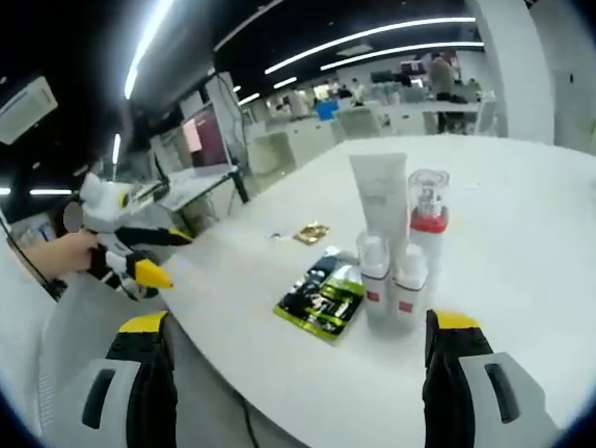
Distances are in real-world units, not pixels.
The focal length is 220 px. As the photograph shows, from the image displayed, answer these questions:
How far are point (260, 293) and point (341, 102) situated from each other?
2.965 meters

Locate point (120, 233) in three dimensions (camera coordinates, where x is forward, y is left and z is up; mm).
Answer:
(255, 269, -16)

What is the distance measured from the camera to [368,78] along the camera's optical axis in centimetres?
405.9

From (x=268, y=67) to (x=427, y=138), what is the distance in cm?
487.6

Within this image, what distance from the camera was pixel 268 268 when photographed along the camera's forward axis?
0.414 meters

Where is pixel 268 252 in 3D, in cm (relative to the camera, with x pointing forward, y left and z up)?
(46.3, 6.3, -6.0)

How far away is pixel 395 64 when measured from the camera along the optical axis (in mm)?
3541

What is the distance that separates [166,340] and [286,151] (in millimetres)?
3418

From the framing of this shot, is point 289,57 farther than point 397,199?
Yes

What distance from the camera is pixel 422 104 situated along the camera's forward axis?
2.231m

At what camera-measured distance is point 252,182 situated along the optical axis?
3.524m

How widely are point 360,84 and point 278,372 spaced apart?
5464 mm

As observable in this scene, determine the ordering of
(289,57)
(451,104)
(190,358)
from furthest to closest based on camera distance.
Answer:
1. (289,57)
2. (451,104)
3. (190,358)

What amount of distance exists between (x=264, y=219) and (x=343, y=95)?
5.085 metres

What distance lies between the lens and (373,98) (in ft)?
13.436

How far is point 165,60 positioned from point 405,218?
2.967 feet

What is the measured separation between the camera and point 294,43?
341.3 centimetres

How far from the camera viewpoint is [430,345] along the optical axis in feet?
0.249

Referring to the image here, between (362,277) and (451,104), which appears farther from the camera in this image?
(451,104)

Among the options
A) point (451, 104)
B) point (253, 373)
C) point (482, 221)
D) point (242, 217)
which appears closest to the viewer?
point (253, 373)

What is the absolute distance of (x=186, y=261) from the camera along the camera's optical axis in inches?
21.12

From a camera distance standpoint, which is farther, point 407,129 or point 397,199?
point 407,129

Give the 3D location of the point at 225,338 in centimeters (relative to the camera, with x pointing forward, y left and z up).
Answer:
(29.0, 10.9, -17.4)
